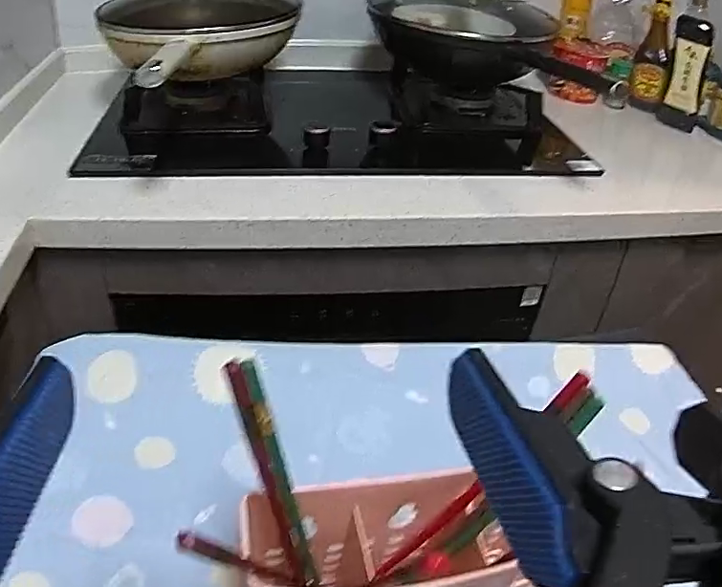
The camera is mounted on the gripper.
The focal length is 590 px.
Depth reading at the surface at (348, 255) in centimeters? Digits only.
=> 71.6
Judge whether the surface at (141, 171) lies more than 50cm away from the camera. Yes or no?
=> yes
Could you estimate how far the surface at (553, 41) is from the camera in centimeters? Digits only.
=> 82.9
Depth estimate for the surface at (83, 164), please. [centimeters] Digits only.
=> 70.6
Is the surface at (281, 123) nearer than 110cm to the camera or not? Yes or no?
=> yes
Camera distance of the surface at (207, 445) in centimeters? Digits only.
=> 47.3
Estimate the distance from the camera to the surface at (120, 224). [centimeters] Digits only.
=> 63.1
